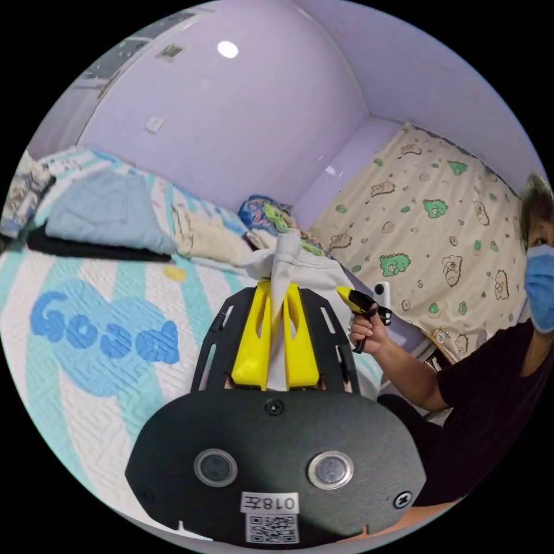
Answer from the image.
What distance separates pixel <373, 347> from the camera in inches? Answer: 13.1 inches
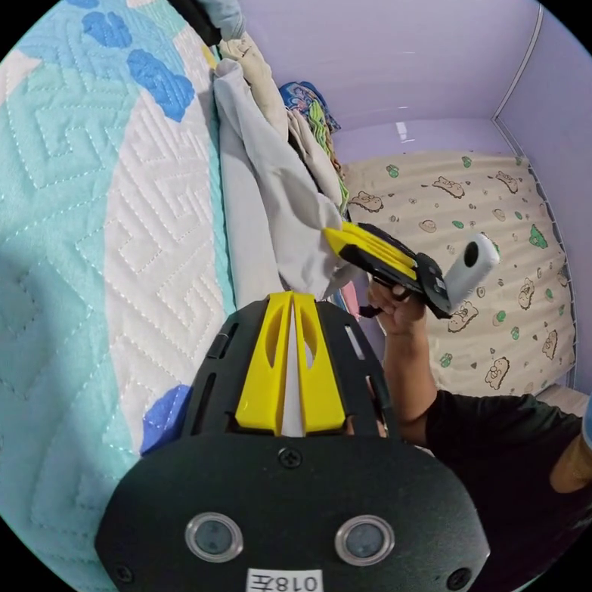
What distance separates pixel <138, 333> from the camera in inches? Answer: 2.8 inches
